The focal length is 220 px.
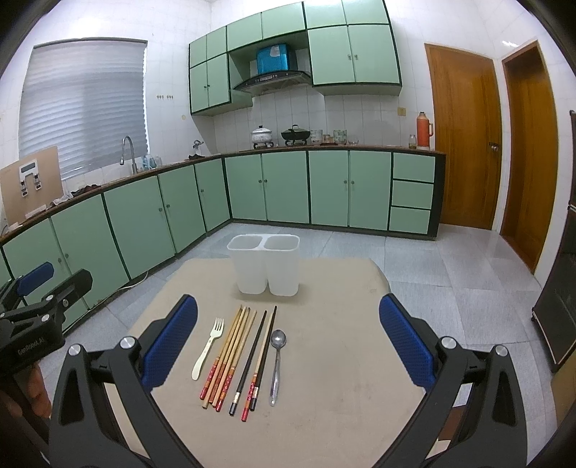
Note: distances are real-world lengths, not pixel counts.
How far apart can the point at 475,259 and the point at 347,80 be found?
1848mm

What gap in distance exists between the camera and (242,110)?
241.3 cm

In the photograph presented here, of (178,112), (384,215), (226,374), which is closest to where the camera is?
(226,374)

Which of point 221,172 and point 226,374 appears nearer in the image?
point 226,374

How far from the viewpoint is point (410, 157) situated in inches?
58.84

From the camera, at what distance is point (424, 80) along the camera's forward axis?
1.494 meters

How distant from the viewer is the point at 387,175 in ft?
5.382

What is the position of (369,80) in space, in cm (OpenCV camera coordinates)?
(66.9, -130.4, 141.8)

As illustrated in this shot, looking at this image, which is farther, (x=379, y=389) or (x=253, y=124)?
(x=253, y=124)

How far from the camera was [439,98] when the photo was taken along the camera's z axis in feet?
4.955

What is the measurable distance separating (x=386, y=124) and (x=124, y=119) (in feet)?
8.550

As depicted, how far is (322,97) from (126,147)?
2049mm

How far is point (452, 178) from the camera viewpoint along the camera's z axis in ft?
5.908

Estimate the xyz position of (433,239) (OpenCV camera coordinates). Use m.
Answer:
(1.315, 0.030, 1.708)

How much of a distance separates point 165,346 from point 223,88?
2.553 m

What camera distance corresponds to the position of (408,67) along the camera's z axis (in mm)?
1497

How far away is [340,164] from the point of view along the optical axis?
176.4 centimetres

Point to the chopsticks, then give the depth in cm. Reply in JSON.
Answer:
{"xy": [230, 360], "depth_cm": 32.4}
